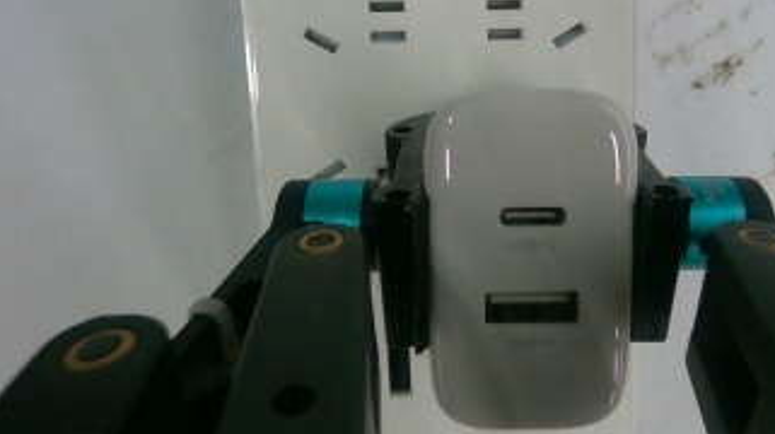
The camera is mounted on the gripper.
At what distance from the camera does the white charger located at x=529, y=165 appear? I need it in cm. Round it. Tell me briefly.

The estimated depth of the white charger located at x=529, y=165 from the camera is 8 cm.

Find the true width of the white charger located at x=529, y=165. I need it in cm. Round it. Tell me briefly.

To grasp the white charger located at x=529, y=165, the gripper must open about 3 cm.

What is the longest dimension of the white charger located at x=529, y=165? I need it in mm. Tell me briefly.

The actual length of the white charger located at x=529, y=165 is close to 56 mm.

